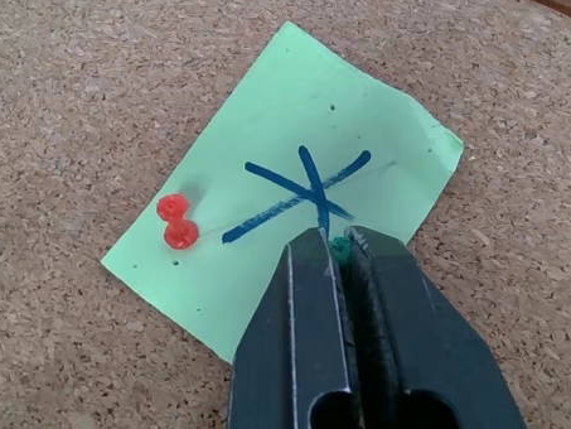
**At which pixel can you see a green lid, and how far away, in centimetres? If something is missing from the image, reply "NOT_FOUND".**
NOT_FOUND

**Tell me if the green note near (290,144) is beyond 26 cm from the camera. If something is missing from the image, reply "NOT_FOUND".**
No

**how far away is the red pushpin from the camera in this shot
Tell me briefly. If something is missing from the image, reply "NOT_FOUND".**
About 10.4 cm.

